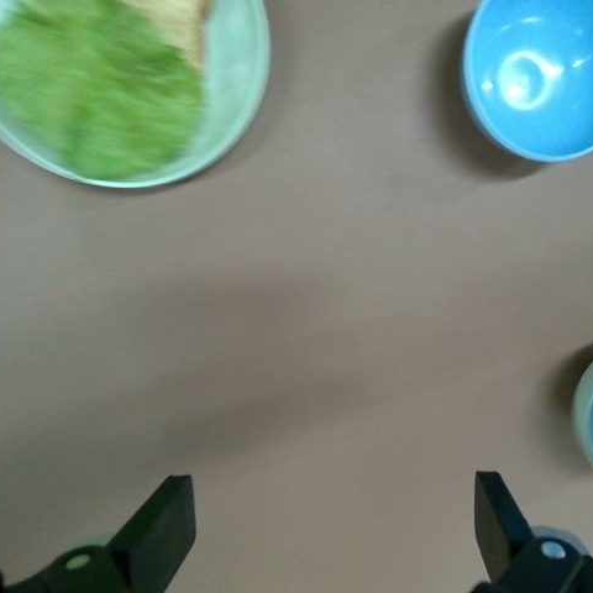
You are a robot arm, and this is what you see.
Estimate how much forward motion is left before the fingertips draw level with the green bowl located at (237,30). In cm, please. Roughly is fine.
19 cm

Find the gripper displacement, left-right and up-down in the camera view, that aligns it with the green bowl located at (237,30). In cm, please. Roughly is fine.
8 cm left, 24 cm up

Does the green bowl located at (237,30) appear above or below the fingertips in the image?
above

